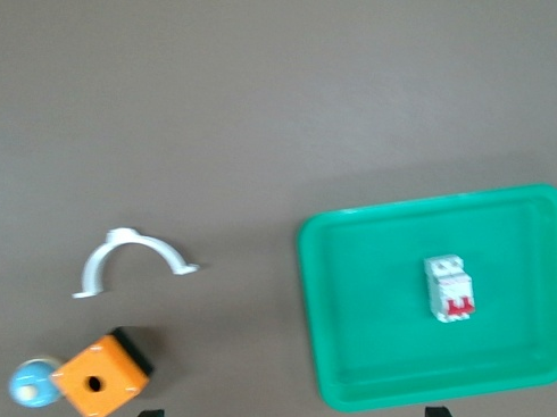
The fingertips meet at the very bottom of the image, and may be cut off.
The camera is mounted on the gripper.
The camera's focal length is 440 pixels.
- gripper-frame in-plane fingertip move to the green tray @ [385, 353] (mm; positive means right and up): [+97, -120]
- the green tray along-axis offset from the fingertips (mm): 414
